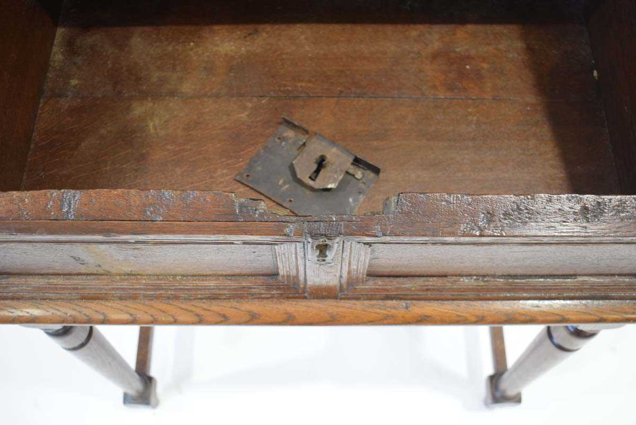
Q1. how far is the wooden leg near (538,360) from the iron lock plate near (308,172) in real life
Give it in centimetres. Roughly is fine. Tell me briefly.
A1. Straight-line distance, the iron lock plate near (308,172) to the wooden leg near (538,360): 33 centimeters.

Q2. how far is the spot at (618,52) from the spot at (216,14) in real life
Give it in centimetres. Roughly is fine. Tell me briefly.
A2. Straight-line distance, the spot at (216,14) to the spot at (618,52): 46 centimeters.

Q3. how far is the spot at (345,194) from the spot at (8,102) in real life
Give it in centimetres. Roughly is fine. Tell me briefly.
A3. Straight-line distance, the spot at (8,102) to the spot at (345,194): 37 centimeters.

